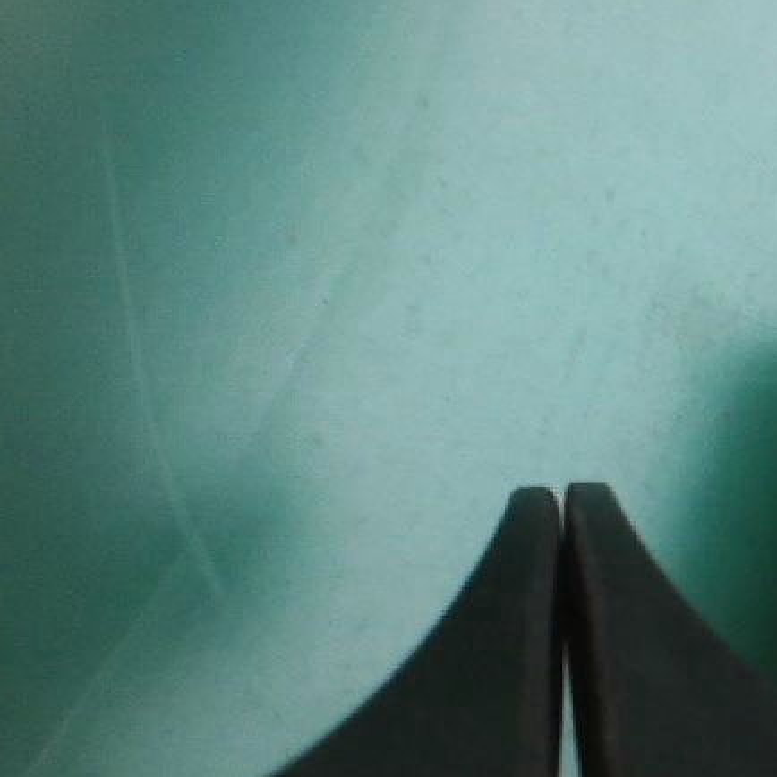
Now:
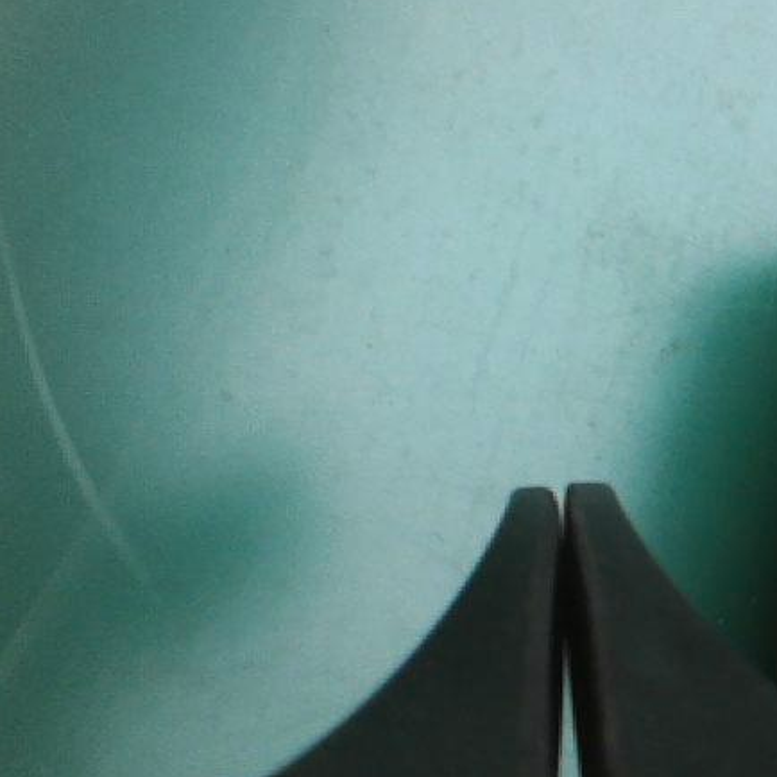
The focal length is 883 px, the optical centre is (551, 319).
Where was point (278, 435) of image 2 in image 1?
[358, 480]
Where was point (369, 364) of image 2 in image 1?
[445, 417]
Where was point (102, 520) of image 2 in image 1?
[195, 552]
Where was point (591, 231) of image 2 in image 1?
[654, 301]
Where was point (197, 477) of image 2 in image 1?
[283, 516]
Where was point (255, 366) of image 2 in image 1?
[342, 412]
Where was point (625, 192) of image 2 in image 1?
[687, 266]
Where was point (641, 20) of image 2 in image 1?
[709, 106]
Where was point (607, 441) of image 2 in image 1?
[660, 504]
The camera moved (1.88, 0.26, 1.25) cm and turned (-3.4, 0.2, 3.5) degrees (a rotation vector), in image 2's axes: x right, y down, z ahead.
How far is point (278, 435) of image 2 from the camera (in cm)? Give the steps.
In image 1: (358, 480)
Lens distortion: small
With the camera's turn undone = (358, 480) rotated by (3.4, -0.2, -3.5) degrees = (365, 438)
Disparity in x = 365 - 278 = 87 px
Pixels from centre = 365 - 551 = -186 px
Depth = (focal length * move right - pixels from centre * move ahead) / disparity = (883 * 1.88 - (-186) * 1.25) / 87 = (1660.04 - (-232.5)) / 87 = 1892.54 / 87 = 21.8 cm
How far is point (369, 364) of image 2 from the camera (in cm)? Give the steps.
In image 1: (445, 417)
Lens distortion: small
With the camera's turn undone = (445, 417) rotated by (3.4, -0.2, -3.5) degrees = (447, 371)
Disparity in x = 447 - 369 = 78 px
Pixels from centre = 447 - 551 = -104 px
Depth = (focal length * move right - pixels from centre * move ahead) / disparity = (883 * 1.88 - (-104) * 1.25) / 78 = (1660.04 - (-130)) / 78 = 1790.04 / 78 = 22.9 cm
